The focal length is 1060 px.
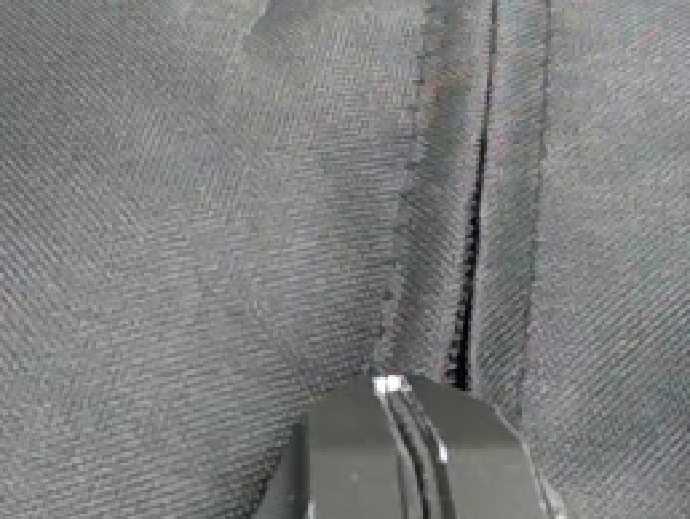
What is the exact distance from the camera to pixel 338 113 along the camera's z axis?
4.90 inches

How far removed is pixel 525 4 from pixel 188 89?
49 mm

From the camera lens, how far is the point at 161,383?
0.318ft

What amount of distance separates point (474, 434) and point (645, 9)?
90 mm

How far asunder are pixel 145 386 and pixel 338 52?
54 mm

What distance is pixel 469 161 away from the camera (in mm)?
119

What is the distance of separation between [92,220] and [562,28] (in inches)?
2.80

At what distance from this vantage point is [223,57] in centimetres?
12.6

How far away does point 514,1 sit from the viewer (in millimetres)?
142

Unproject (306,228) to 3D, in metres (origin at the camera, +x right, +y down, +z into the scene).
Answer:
(-0.004, -0.003, 0.113)

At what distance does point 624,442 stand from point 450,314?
0.068 feet

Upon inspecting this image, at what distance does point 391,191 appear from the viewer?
0.118 meters

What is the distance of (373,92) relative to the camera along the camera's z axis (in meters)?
0.128

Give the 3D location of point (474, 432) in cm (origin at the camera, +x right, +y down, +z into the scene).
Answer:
(1.0, 1.3, 8.1)

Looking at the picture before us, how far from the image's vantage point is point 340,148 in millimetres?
121

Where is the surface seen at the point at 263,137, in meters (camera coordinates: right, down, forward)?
(-0.009, -0.014, 0.119)

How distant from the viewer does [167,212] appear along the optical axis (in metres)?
0.109

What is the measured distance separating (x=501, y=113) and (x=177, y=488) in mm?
61
